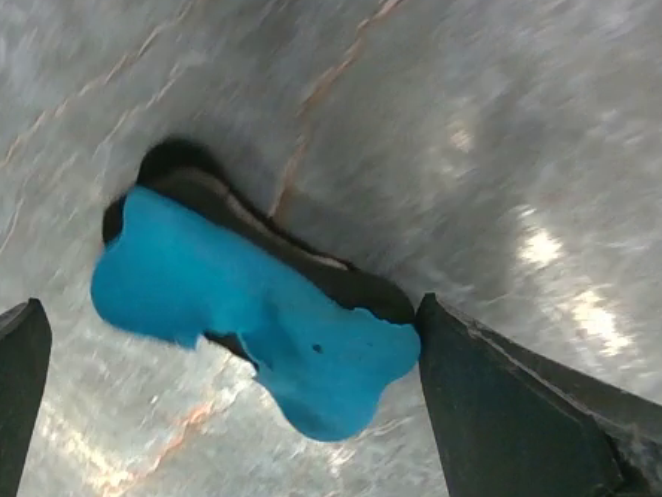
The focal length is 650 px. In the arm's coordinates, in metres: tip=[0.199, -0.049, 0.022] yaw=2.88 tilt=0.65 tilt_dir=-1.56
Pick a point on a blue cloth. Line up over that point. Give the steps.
Blue cloth: at (187, 284)
Going straight down, the gripper lands at: (231, 314)
Offset right in the image ≈ -0.008 m
Offset up in the image ≈ 0.010 m
Image right, in the arm's axes = (cos(yaw), sin(yaw)) = (cos(2.88), sin(2.88)) = (-0.966, 0.259)
Image up, in the arm's axes = (-sin(yaw), cos(yaw)) = (-0.259, -0.966)
Move = offset right × image right + offset up × image up = -0.008 × (-0.966, 0.259) + 0.010 × (-0.259, -0.966) = (0.005, -0.012) m
Goal = tip + move = (0.199, -0.049) + (0.005, -0.012) = (0.204, -0.061) m
Distance to move = √(0.005² + (-0.012)²) = 0.013 m
Lined up before the move (within 0.02 m)? 0.013 < 0.02, so yes
